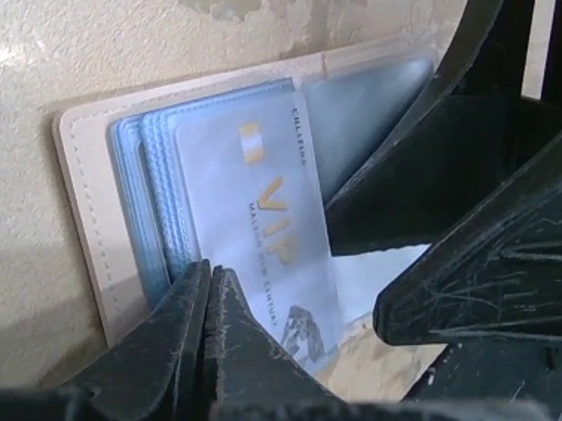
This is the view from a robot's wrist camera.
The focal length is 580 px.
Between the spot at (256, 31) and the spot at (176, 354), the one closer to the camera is the spot at (176, 354).
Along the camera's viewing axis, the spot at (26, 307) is 127 mm out.
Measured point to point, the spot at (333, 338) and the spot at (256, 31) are 103 mm apart.
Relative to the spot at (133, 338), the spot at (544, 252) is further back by 51 mm.
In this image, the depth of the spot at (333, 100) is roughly 204 mm.
